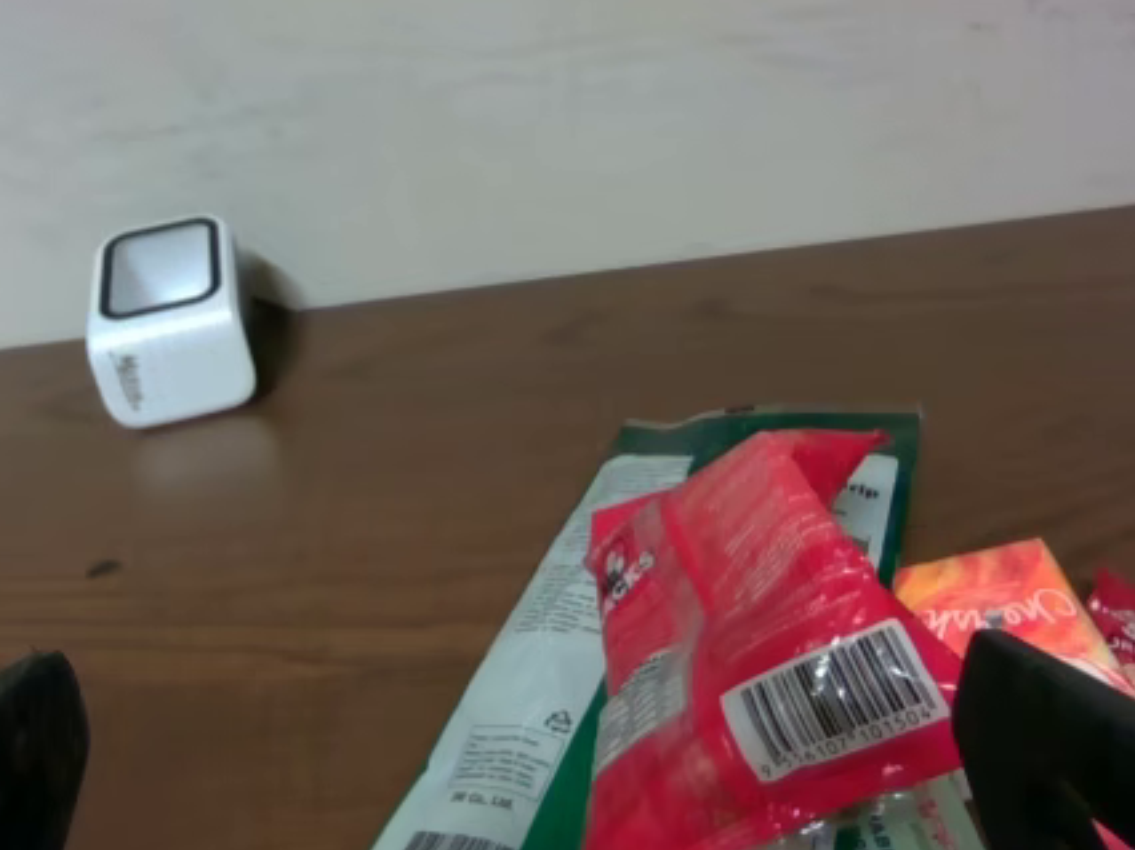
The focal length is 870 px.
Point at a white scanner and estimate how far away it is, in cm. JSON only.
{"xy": [169, 326], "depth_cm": 48.5}
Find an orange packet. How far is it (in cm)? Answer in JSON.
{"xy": [1005, 598], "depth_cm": 26.4}
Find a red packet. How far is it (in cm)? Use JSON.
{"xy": [765, 624], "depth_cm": 20.0}
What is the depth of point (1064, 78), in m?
0.54
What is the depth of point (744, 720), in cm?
19.0
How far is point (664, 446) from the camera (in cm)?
40.7
